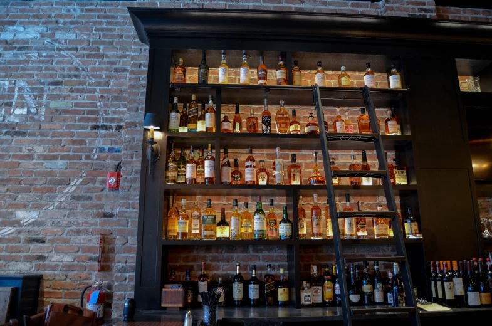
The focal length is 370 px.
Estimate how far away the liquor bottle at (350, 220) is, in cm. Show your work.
Opposite edges: (348, 193), (350, 238)
Real size: about 36.8 cm
Size in pixels = sqrt((350 - 348)^2 + (238 - 193)^2) = 45 px
Depth = focal length * real size / size in pixels = 370 * 36.8 / 45 = 302.6 cm
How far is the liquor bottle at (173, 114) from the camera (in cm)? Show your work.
Opposite edges: (175, 96), (173, 131)
Real size: about 28.1 cm
Size in pixels = sqrt((175 - 173)^2 + (131 - 96)^2) = 35 px
Depth = focal length * real size / size in pixels = 370 * 28.1 / 35 = 297.1 cm
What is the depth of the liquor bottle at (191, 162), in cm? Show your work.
Opposite edges: (191, 145), (190, 184)
Real size: about 30.5 cm
Size in pixels = sqrt((191 - 190)^2 + (184 - 145)^2) = 39 px
Depth = focal length * real size / size in pixels = 370 * 30.5 / 39 = 289.4 cm
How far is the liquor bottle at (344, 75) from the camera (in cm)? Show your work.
Opposite edges: (343, 65), (343, 86)
Real size: about 19.0 cm
Size in pixels = 86 - 65 = 21 px
Depth = focal length * real size / size in pixels = 370 * 19.0 / 21 = 334.8 cm
